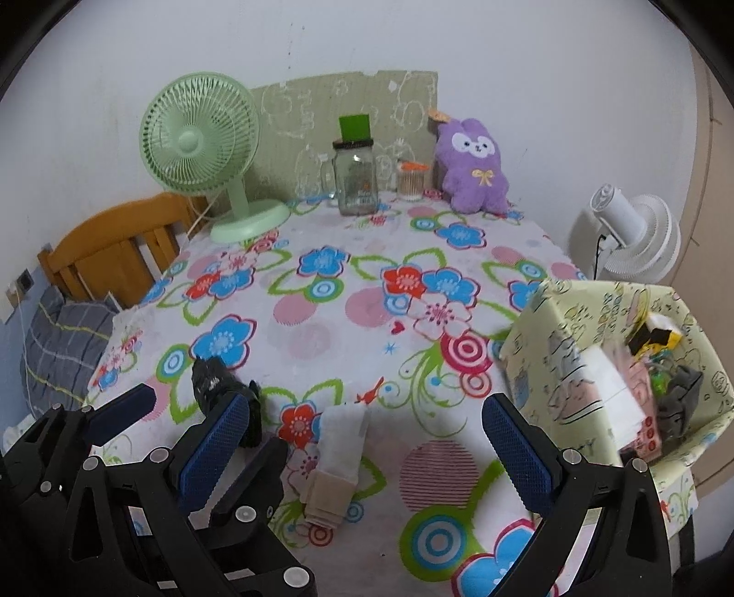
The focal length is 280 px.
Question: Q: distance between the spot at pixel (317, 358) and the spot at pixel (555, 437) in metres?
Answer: 0.212m.

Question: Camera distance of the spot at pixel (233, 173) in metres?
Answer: 0.381m.

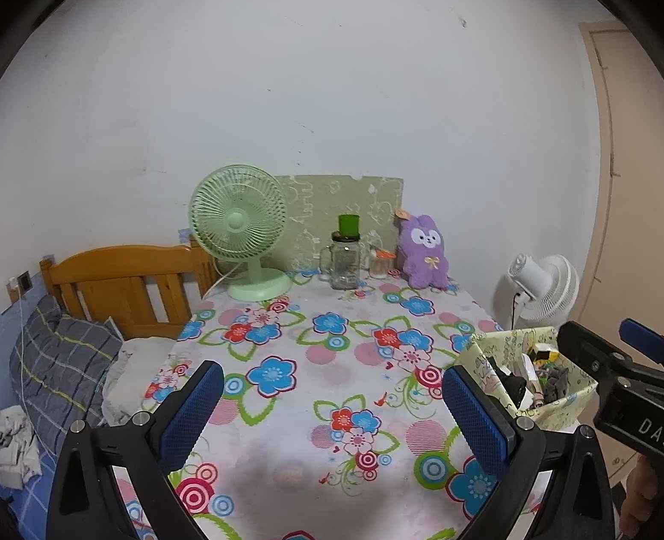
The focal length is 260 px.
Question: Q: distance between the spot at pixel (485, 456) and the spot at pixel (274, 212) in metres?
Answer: 0.530m.

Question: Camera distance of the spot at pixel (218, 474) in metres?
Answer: 0.222m.

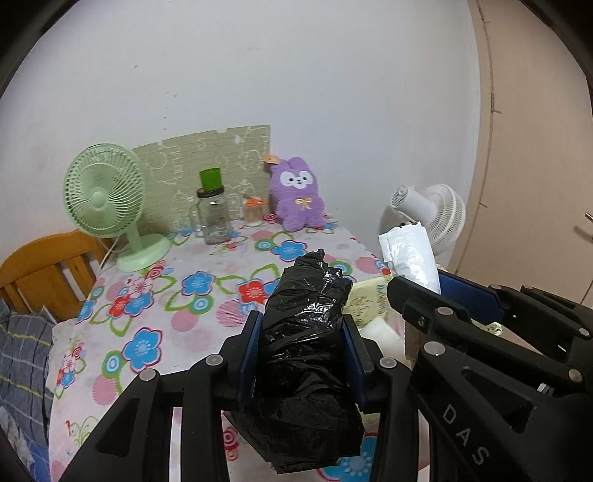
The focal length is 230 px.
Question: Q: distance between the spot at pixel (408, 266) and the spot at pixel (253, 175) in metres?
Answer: 0.616m.

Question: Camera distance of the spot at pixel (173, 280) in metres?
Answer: 0.440m.

